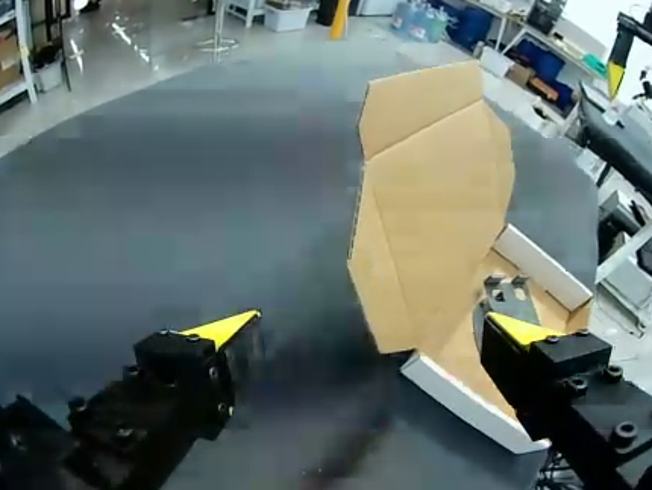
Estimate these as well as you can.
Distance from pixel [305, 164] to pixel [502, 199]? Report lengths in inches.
8.7 inches
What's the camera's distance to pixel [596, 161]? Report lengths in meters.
0.951 meters
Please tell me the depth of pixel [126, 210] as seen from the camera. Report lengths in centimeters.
27.6 centimeters
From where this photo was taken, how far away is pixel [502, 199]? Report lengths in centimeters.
29.2 centimeters
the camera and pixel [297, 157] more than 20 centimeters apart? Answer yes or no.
yes
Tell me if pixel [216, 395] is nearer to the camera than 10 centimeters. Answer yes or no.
yes
